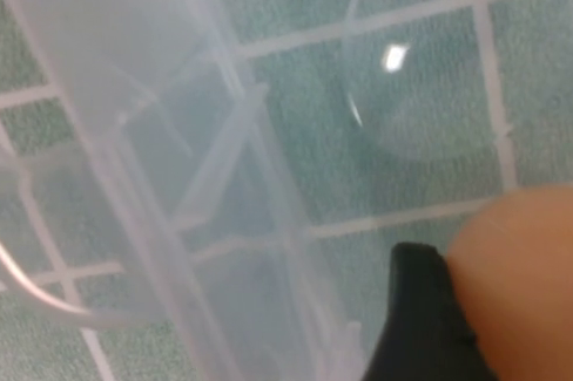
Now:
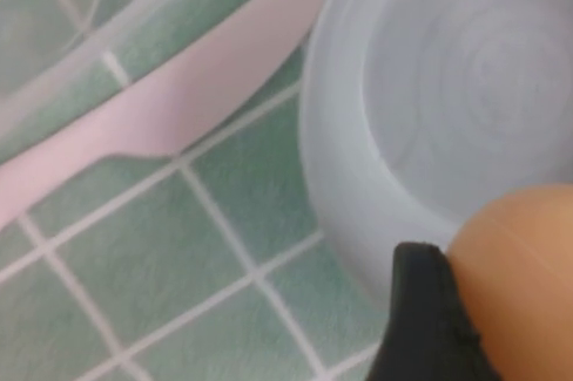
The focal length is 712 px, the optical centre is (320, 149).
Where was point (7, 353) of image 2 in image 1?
out of view
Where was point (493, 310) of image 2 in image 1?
moved
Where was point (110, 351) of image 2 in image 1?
out of view
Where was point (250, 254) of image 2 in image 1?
out of view
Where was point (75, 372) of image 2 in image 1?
out of view
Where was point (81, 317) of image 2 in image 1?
out of view
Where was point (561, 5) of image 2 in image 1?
out of view
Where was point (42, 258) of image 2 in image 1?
out of view
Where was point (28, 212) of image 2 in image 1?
out of view
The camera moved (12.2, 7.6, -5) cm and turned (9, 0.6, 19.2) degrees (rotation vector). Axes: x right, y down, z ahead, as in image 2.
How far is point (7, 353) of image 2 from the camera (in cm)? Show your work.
Match in image 1: out of view, so can't triangulate
Estimated depth ≈ 21.7 cm
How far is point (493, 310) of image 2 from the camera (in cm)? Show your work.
Match in image 1: it moved, so can't triangulate
Estimated depth ≈ 10.4 cm
